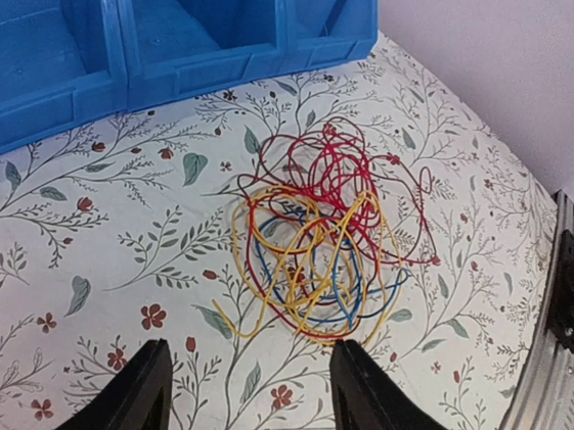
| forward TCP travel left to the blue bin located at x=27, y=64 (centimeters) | 24 |
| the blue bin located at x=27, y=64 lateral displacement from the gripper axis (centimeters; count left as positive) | 22 |
